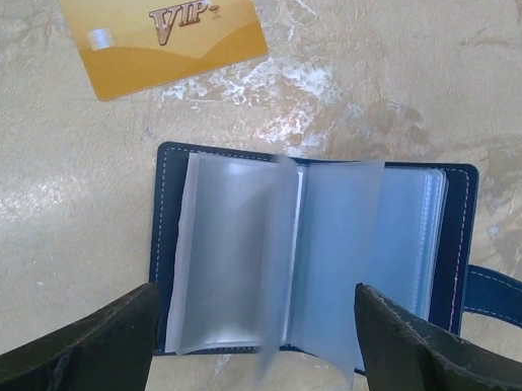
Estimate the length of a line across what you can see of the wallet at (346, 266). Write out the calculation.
True size ≈ 14.1 cm
Edges: (151, 252), (466, 276)
Apparent size = √((466 − 151)² + (276 − 252)²) = 316 px
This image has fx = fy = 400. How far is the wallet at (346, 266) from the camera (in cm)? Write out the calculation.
Distance = focal length × true size / apparent size = 400 × 14.1 / 316 = 17.8 cm
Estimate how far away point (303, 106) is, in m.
0.20
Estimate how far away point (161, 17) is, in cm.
18.3
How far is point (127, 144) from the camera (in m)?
0.18
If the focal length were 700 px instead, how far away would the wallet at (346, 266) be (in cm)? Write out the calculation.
Distance = focal length × true size / apparent size = 700 × 14.1 / 316 = 31.2 cm
